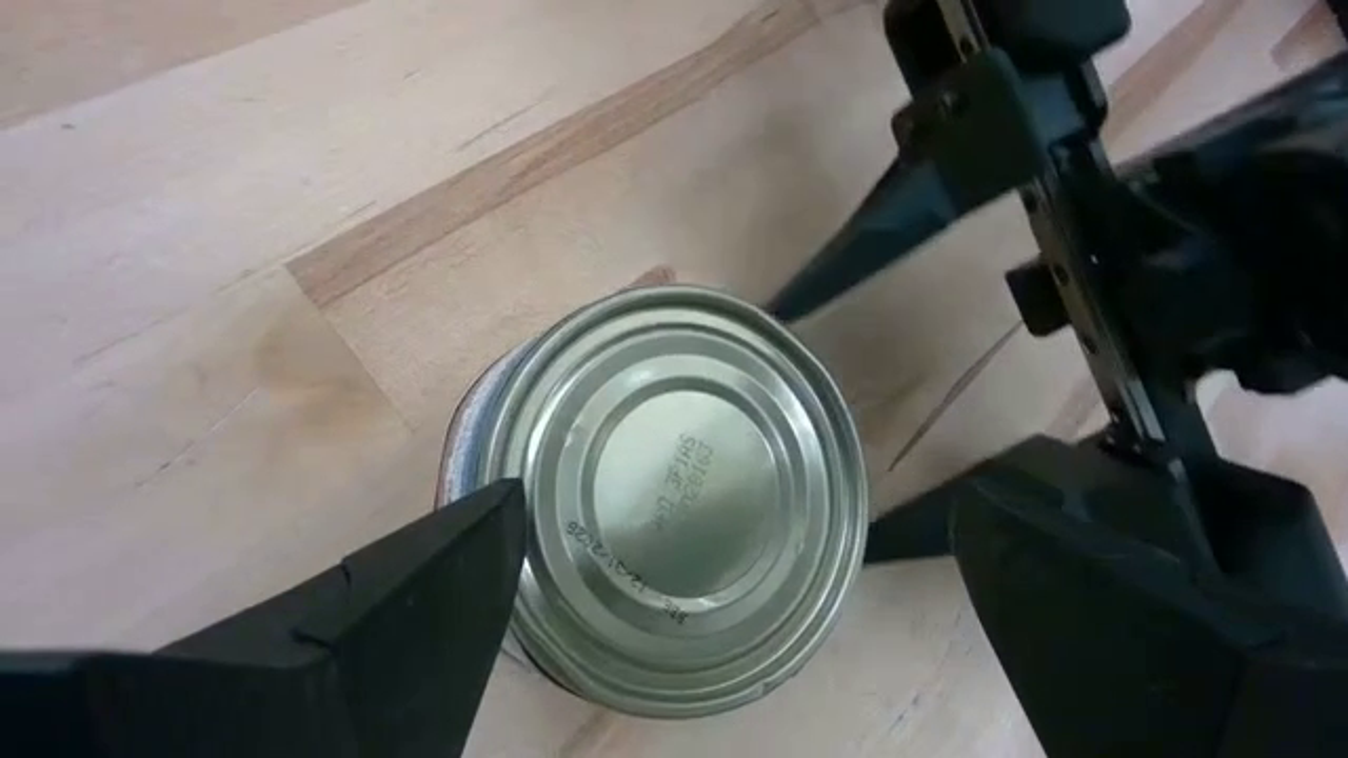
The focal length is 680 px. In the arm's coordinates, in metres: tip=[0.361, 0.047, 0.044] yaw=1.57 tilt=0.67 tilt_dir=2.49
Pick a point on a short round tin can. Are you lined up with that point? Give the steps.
Short round tin can: pixel (662, 417)
Going straight down, the gripper lands at: (690, 504)
Offset right in the image ≈ -0.006 m
Offset up in the image ≈ 0.015 m
Image right, in the arm's axes = (cos(yaw), sin(yaw)) = (cos(1.57), sin(1.57)) = (0.001, 1.000)
Image up, in the arm's axes = (-sin(yaw), cos(yaw)) = (-1.000, 0.001)
Move = offset right * image right + offset up * image up = -0.006 * (0.001, 1.000) + 0.015 * (-1.000, 0.001) = (-0.015, -0.006) m
Goal = tip + move = (0.361, 0.047) + (-0.015, -0.006) = (0.346, 0.041) m
Length of the move = sqrt((-0.015)^2 + (-0.006)^2) = 0.016 m
Lined up (within 0.02 m)? 0.016 < 0.02, so yes
